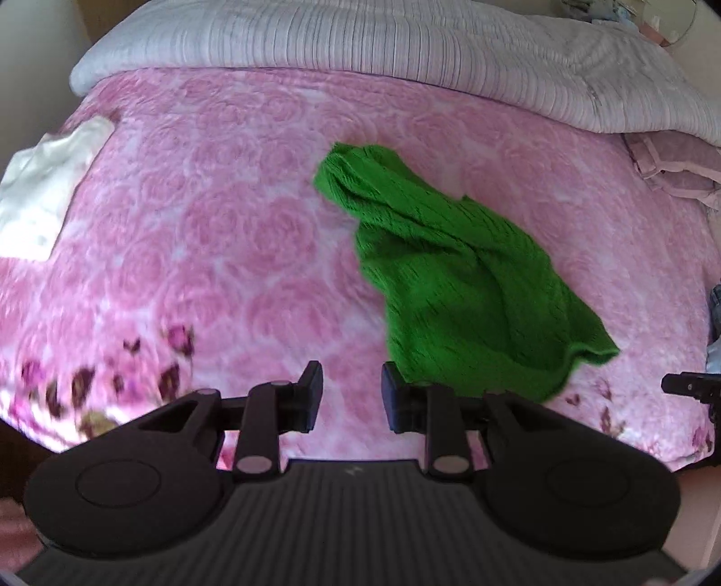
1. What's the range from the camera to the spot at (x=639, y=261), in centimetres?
51.0 cm
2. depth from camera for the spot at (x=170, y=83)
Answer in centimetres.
56.5 cm
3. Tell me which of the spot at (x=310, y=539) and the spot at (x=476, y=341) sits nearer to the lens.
the spot at (x=310, y=539)
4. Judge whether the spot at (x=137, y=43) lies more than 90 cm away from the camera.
no
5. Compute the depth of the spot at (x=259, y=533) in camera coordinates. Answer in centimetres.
4.3 cm
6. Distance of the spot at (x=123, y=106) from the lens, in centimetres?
52.5 cm
